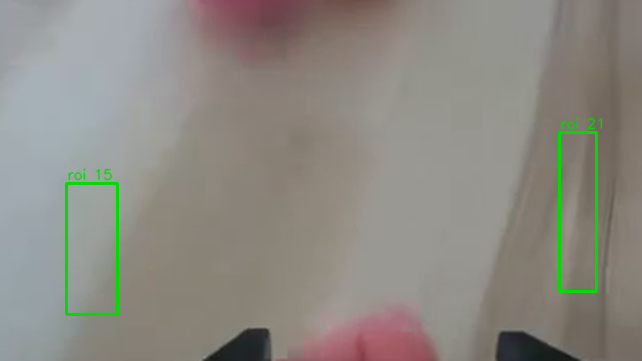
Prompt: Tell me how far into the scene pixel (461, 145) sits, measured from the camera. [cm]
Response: About 14.8 cm

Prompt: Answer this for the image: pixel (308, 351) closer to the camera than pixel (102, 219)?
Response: Yes

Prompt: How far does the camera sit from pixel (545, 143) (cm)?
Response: About 14.9 cm

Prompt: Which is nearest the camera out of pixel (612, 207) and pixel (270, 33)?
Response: Pixel (612, 207)

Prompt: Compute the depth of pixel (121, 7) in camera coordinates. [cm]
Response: About 17.6 cm

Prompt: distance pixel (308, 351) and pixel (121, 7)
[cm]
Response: About 10.8 cm

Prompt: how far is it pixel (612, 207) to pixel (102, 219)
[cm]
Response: About 10.7 cm

